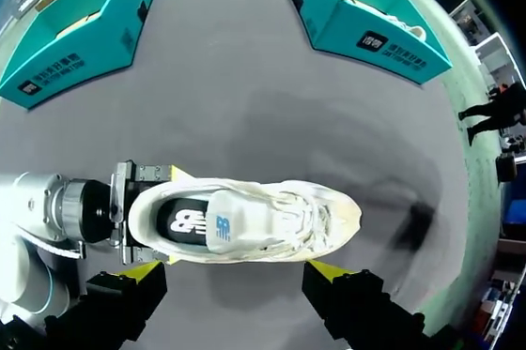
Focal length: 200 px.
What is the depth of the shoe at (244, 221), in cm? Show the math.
Actual span ~ 8.1 cm
Endpoints: (242, 262), (246, 182)
Span in the image = sqrt((246 - 242)**2 + (262 - 182)**2) = 80 px
Distance from the camera = focal length * actual span / span in the image = 200 * 8.1 / 80 = 20.2 cm
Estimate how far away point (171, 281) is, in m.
0.274
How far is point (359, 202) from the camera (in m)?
0.284
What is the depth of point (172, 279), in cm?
27.5
